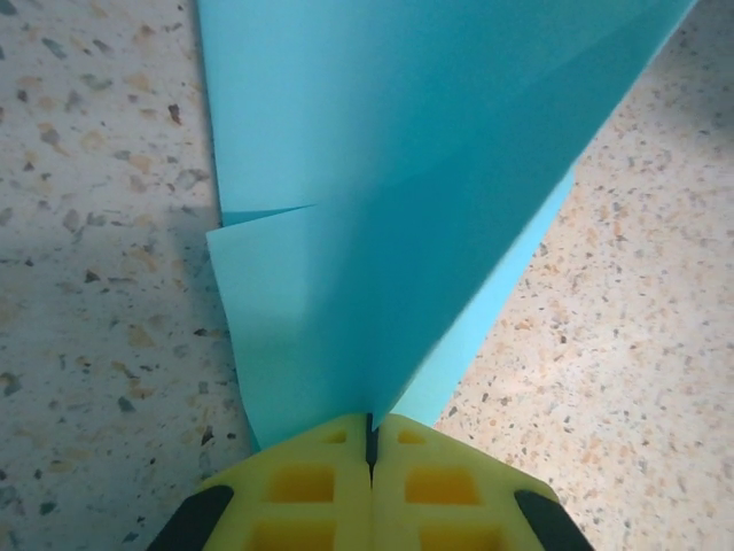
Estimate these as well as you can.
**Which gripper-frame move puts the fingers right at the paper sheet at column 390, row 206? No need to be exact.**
0 centimeters to the right, 4 centimeters up, 3 centimeters forward

